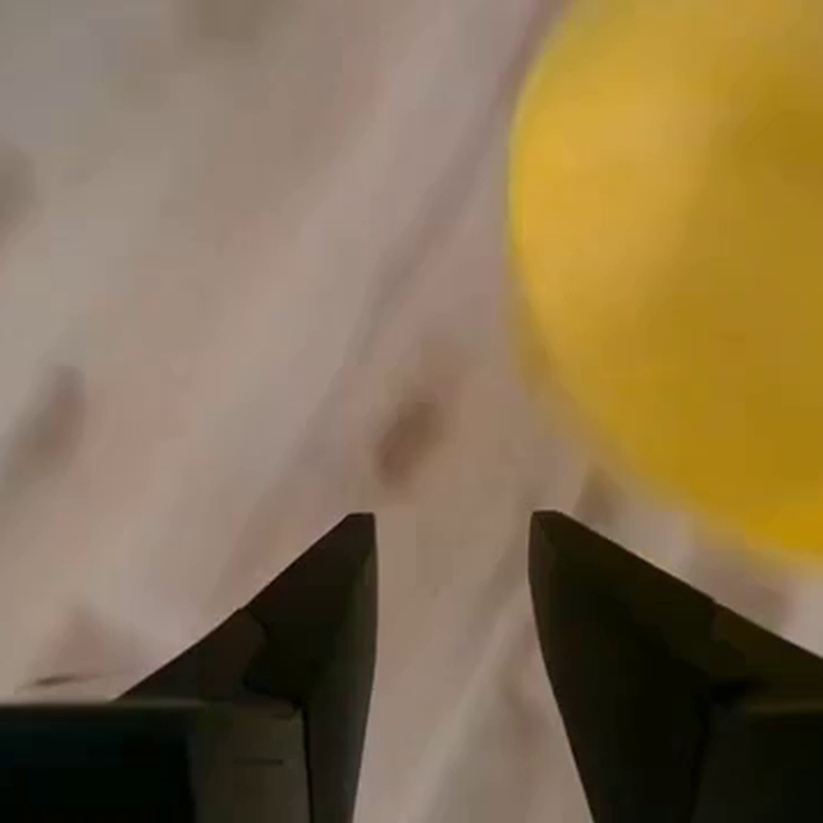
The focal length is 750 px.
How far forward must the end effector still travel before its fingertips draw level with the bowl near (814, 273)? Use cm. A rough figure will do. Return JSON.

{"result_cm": 7}

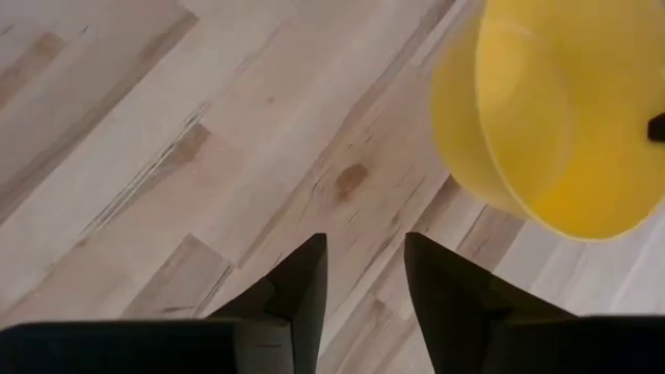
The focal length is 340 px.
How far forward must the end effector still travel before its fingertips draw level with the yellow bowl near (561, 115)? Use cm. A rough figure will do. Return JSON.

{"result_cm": 8}

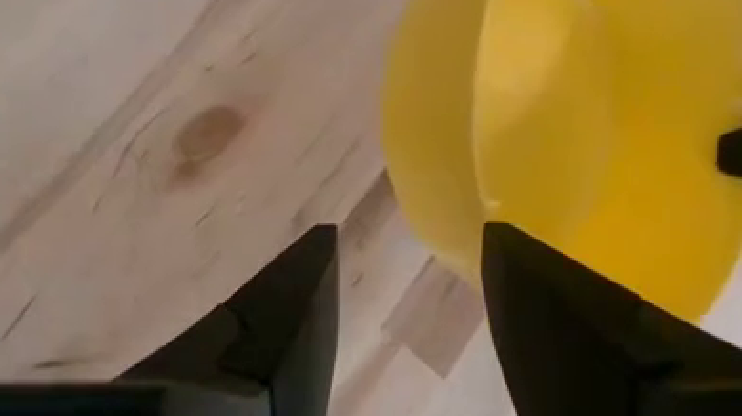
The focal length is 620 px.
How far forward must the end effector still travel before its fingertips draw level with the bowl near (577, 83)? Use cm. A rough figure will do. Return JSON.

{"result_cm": 9}

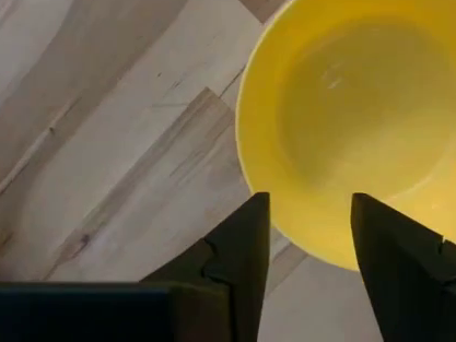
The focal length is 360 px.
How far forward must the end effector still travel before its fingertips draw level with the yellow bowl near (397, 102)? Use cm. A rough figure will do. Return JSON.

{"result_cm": 8}

